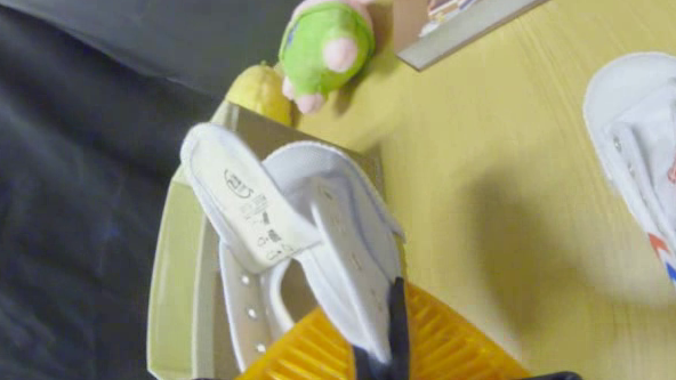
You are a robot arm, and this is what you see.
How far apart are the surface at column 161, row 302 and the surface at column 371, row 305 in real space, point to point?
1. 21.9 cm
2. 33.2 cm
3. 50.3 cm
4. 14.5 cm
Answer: 2.
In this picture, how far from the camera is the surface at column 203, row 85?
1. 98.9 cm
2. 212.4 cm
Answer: 1.
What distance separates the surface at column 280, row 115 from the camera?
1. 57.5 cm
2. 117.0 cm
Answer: 1.
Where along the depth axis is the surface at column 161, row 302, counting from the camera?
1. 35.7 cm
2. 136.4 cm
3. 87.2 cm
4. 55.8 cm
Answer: 1.
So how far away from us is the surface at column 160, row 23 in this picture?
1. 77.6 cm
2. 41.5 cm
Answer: 1.
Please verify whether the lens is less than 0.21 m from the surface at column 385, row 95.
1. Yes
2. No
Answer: 2.
